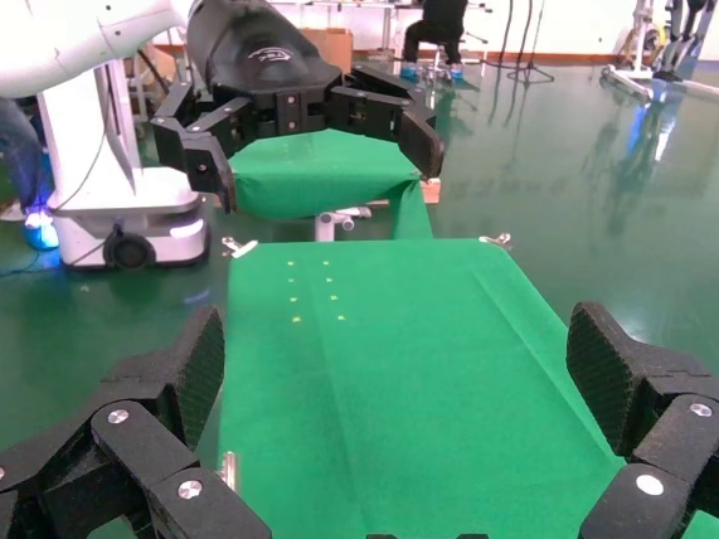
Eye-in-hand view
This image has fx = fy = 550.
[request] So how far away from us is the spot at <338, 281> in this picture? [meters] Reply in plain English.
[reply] Maybe 1.0 m.
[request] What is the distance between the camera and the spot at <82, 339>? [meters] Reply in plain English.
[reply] 1.5 m, roughly.
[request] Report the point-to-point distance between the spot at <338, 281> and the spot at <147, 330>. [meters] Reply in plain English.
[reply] Close to 0.8 m.
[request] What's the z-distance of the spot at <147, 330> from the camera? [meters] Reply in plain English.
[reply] Maybe 1.6 m.
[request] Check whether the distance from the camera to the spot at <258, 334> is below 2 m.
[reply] yes
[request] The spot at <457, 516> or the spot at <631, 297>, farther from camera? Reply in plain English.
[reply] The spot at <631, 297> sits farther back.
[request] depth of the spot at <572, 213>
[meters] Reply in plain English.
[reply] About 2.3 m from the camera.
